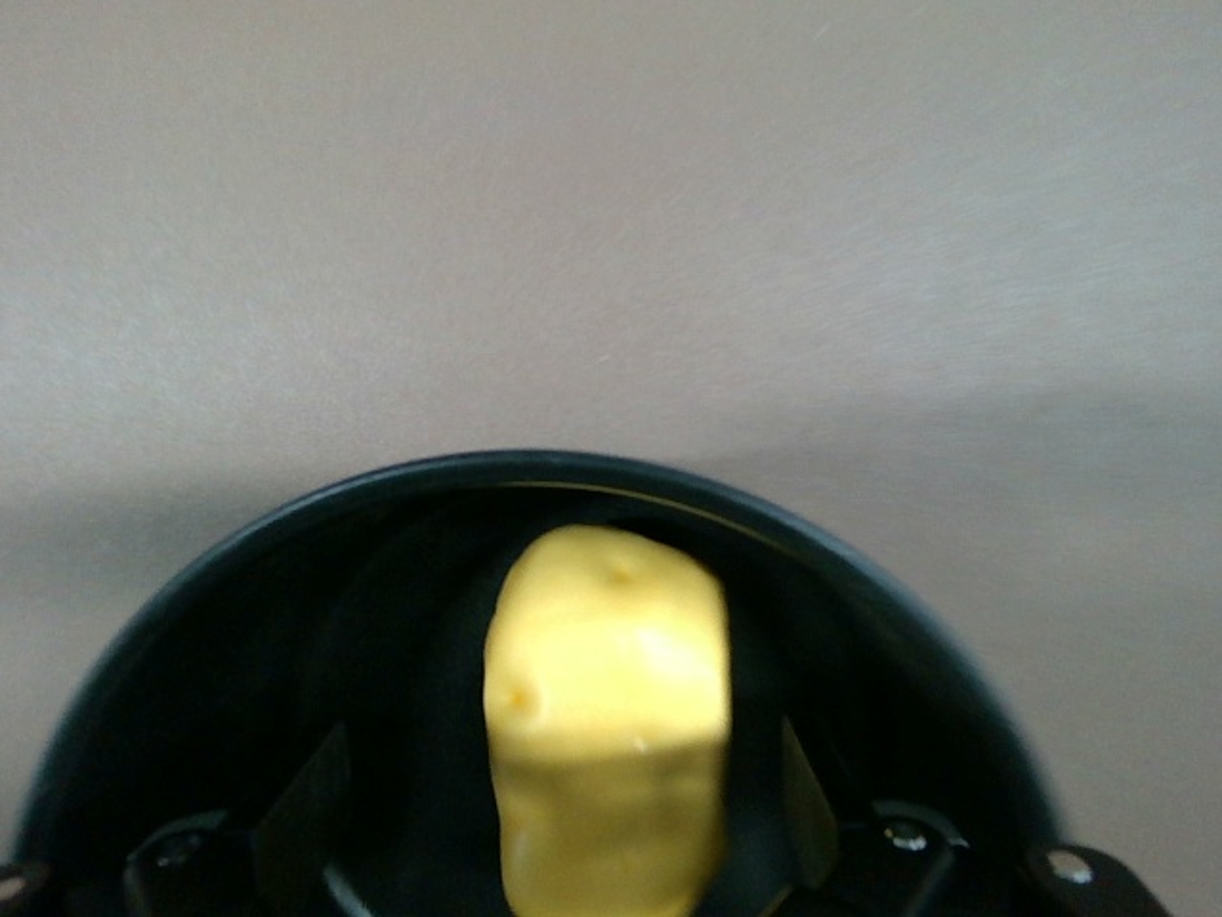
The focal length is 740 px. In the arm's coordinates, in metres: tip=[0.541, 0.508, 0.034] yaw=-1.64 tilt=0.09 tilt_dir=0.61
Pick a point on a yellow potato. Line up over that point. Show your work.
Yellow potato: at (608, 717)
Going straight down, the gripper lands at: (566, 730)
Offset right in the picture ≈ 0.010 m
Offset up in the picture ≈ 0.011 m
Picture right, in the arm's axes = (cos(yaw), sin(yaw)) = (cos(-1.64), sin(-1.64)) = (-0.069, -0.998)
Picture up, in the arm's axes = (-sin(yaw), cos(yaw)) = (0.998, -0.069)
Move = offset right × picture right + offset up × picture up = 0.010 × (-0.069, -0.998) + 0.011 × (0.998, -0.069) = (0.010, -0.011) m
Target = tip + move = (0.541, 0.508) + (0.010, -0.011) = (0.551, 0.497) m
Distance to move = √(0.010² + (-0.011)²) = 0.015 m
Lined up to begin with (within 0.02 m)? 0.015 < 0.02, so yes
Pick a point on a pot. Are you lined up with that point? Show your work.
Pot: at (251, 575)
Going straight down, the gripper lands at: (566, 730)
Offset right in the picture ≈ -0.069 m
Offset up in the picture ≈ 0.036 m
Picture right, in the arm's axes = (cos(yaw), sin(yaw)) = (cos(-1.64), sin(-1.64)) = (-0.069, -0.998)
Picture up, in the arm's axes = (-sin(yaw), cos(yaw)) = (0.998, -0.069)
Move = offset right × picture right + offset up × picture up = -0.069 × (-0.069, -0.998) + 0.036 × (0.998, -0.069) = (0.041, 0.066) m
Target = tip + move = (0.541, 0.508) + (0.041, 0.066) = (0.582, 0.574) m
Distance to move = √(0.041² + 0.066²) = 0.078 m
Lined up (within 0.02 m)? 0.078 ≥ 0.02, so no
